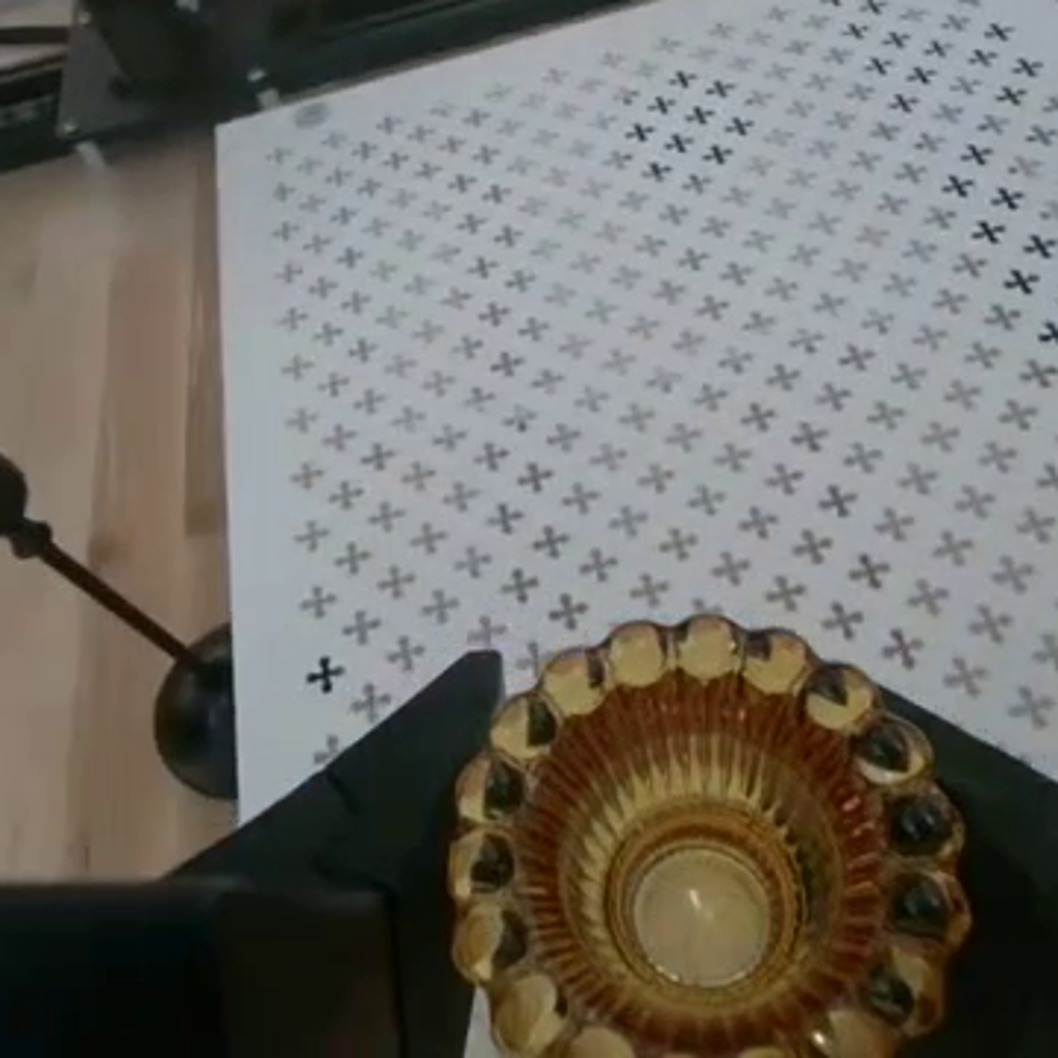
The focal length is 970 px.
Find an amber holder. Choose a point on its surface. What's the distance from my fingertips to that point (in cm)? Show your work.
Where the fingertips would meet: pixel (658, 698), depth ≈ 10.9 cm
Amber holder: pixel (709, 894), depth ≈ 7.5 cm
Ahead = object depth − fingertip depth = 7.5 − 10.9 = -3.4 cm
Right of the fingertips ≈ 0.1 cm
Down from the fingertips ≈ 1.0 cm
Distance = √(ahead² + right² + down²) = √((-3.4)² + 0.1² + 1.0²) = 3.5 cm
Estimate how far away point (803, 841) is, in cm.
7.6
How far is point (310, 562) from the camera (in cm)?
18.9
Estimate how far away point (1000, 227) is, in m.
0.20
